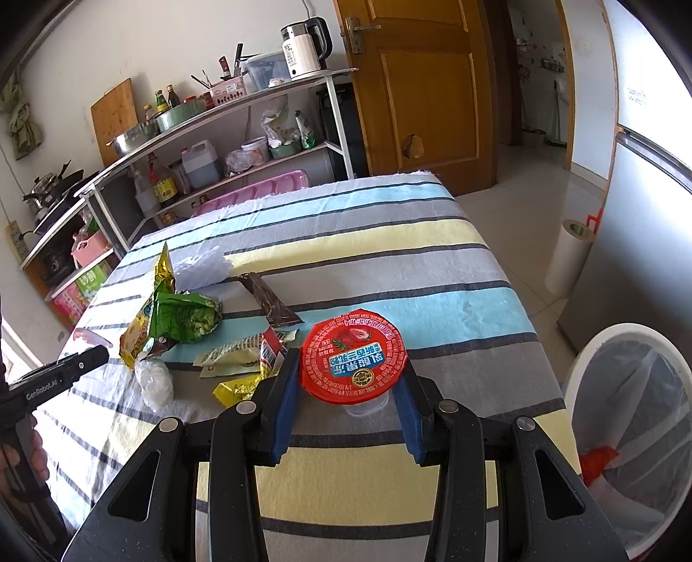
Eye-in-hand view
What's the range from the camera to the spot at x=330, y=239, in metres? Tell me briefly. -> Seen from the camera, the spot at x=330, y=239 lies at a depth of 0.269 m.
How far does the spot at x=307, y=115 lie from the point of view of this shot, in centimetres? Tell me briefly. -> The z-distance from the camera to the spot at x=307, y=115 is 111.0 cm.
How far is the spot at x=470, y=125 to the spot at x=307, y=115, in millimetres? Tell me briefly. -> The straight-line distance between the spot at x=470, y=125 and the spot at x=307, y=115 is 833 mm.
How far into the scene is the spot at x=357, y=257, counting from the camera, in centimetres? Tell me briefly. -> In camera coordinates, the spot at x=357, y=257 has a depth of 23.8 cm.
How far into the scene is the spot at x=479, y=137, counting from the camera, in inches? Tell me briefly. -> Looking through the camera, the spot at x=479, y=137 is about 43.9 in away.
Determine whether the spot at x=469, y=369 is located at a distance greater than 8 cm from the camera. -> yes
